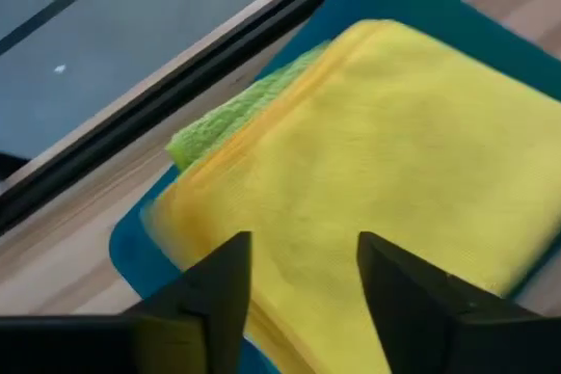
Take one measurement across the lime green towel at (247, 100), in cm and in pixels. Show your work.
Physical span ≈ 13.8 cm
Edge pixels: (173, 157), (327, 41)
Span in the image = √((327 − 173)² + (157 − 41)²) = 193 px
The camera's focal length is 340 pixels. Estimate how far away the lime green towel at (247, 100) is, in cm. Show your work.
Depth = focal length × physical span ÷ span in the image = 340 × 13.8 ÷ 193 = 24.3 cm
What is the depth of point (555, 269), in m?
0.219
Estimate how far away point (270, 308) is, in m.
0.178
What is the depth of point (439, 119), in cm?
18.3
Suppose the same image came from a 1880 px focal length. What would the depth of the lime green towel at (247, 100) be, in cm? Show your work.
Depth = focal length × physical span ÷ span in the image = 1880 × 13.8 ÷ 193 = 134.4 cm
